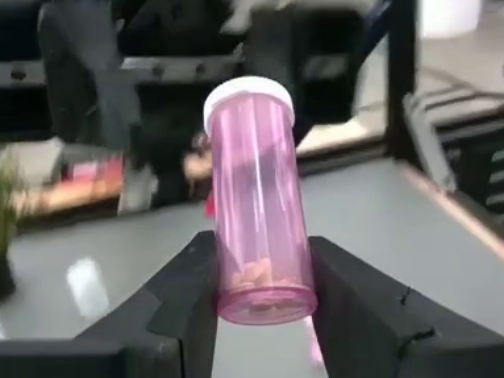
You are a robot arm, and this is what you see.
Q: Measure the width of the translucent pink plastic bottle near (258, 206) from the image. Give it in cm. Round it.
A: 2
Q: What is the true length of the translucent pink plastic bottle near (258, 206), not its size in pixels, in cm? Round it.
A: 7
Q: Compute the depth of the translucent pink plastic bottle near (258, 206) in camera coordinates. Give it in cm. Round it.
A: 10
